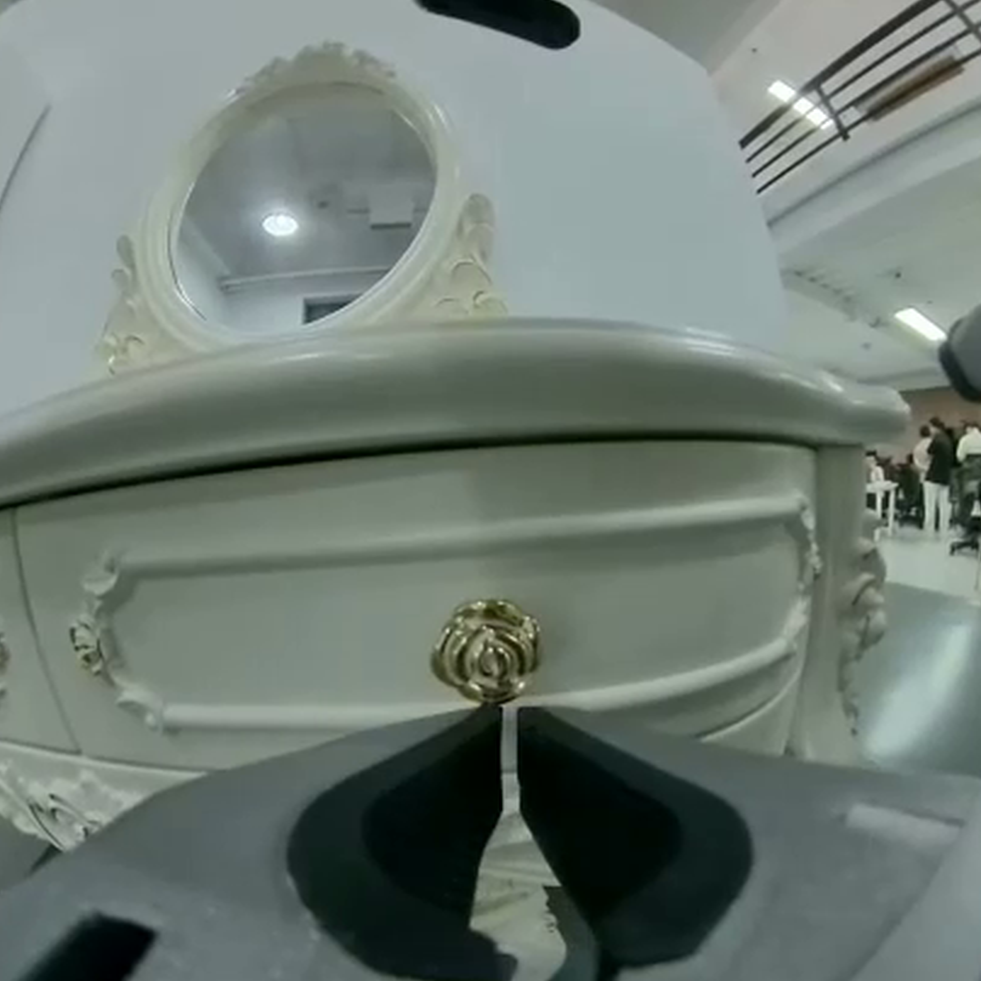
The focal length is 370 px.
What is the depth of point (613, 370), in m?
0.10
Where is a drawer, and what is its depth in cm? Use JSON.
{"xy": [234, 615], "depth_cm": 11.1}
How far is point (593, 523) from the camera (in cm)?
11.9
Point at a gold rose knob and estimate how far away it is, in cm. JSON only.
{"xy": [489, 647], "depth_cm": 11.3}
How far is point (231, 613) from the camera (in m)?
0.11
